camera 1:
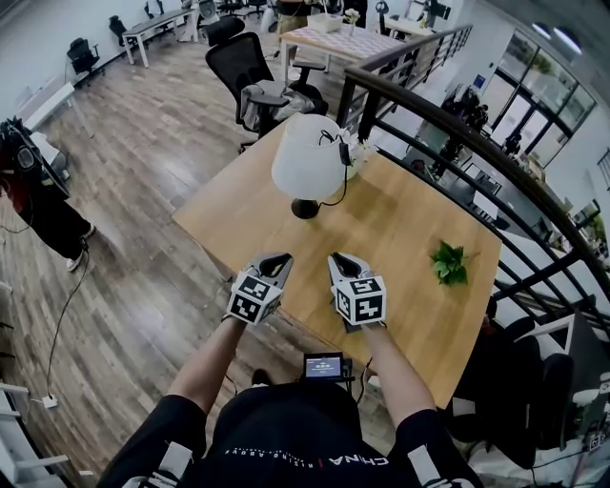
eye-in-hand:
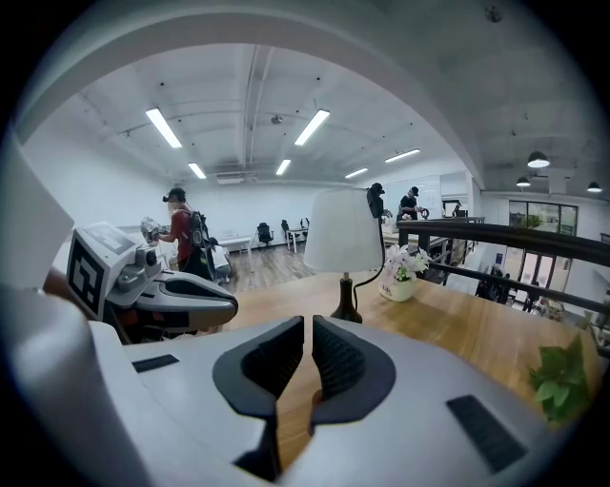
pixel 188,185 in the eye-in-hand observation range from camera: 15.4 ft
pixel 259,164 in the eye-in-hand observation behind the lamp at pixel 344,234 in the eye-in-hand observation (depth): 16.0 ft
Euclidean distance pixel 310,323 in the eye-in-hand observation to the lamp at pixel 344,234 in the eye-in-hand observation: 1.0 ft
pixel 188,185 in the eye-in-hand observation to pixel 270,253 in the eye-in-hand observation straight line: 14.9 ft
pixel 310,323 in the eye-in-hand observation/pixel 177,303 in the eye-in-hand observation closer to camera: pixel 177,303 in the eye-in-hand observation
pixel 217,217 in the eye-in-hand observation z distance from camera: 17.3 ft
